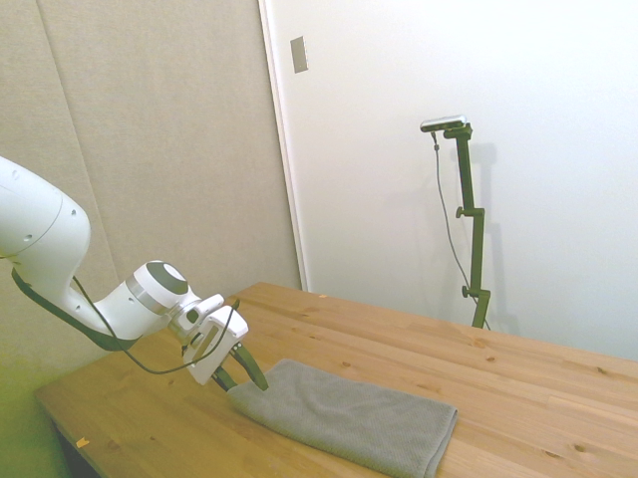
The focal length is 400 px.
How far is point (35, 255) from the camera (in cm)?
51.2
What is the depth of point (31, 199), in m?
0.48
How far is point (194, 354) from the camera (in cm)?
81.4
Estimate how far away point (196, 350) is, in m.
0.81
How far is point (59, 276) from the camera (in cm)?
55.8
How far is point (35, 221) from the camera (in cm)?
48.7
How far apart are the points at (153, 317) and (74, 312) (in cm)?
12.9
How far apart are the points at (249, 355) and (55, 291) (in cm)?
34.4
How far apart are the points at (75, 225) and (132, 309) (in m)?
0.21
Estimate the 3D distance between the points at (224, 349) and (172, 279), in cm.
16.5
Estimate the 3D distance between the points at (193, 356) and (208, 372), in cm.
4.8
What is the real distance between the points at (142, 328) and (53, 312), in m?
0.15
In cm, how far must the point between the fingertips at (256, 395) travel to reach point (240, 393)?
4.7
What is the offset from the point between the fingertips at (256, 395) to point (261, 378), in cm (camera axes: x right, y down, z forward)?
1.3, -4.2, -2.4
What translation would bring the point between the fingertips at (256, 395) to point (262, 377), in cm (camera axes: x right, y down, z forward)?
1.5, -4.3, -2.2
